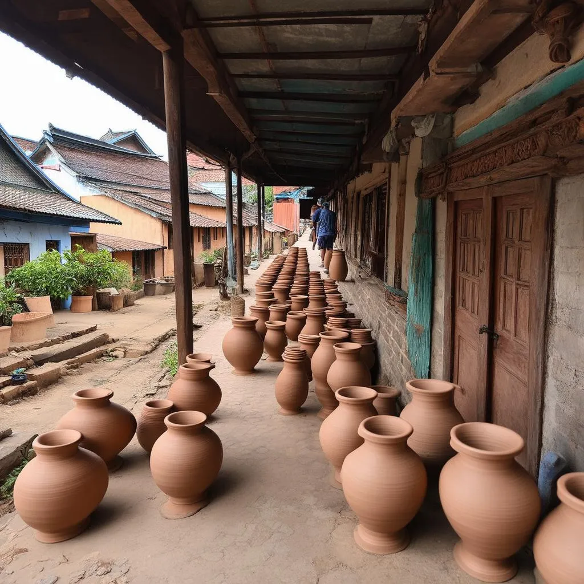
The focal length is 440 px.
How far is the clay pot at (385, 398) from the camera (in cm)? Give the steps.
Endpoints: (386, 386), (386, 415)
Actual size ≈ 23.7 cm
Size in pixels = 415 − 386 = 29 px
Distance from the camera = focal length × actual size / size in pixels = 440 × 23.7 / 29 = 359.6 cm
